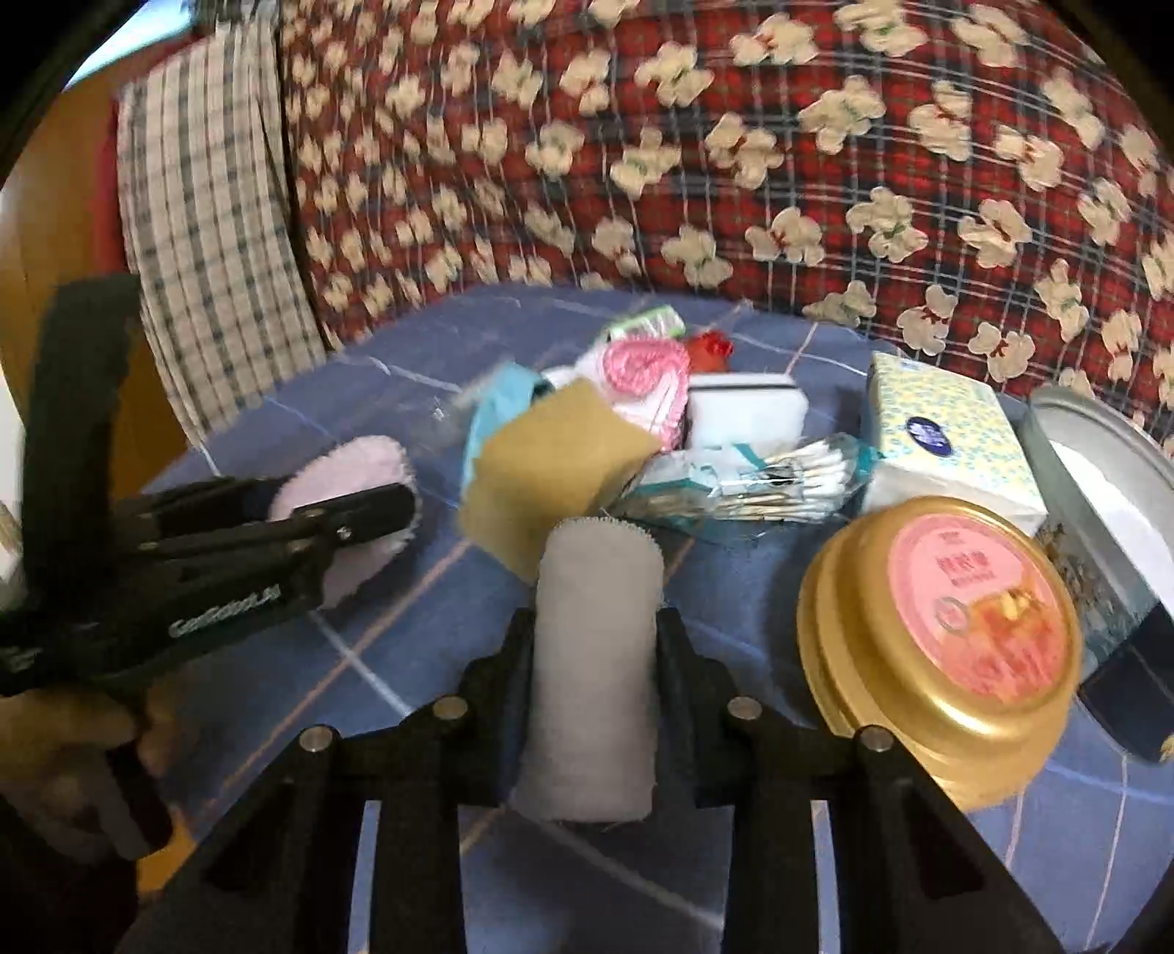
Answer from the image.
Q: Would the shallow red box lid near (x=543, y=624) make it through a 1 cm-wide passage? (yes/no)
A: I can't answer that: there isn't a shallow red box lid in the photo.
